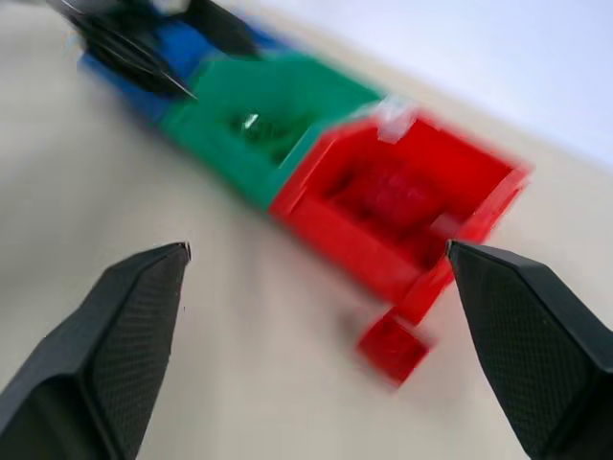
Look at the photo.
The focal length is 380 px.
Query: Find the distance between point (411, 249) and the camera.
Result: Looks like 265 millimetres.
Query: Find the distance between point (403, 413) and the camera.
Result: Looks like 192 millimetres.
Query: Find the distance between point (172, 301) and the camera.
Result: Looks like 90 millimetres.
Query: Find the distance between point (132, 265) and the camera.
Result: Looks like 76 millimetres.
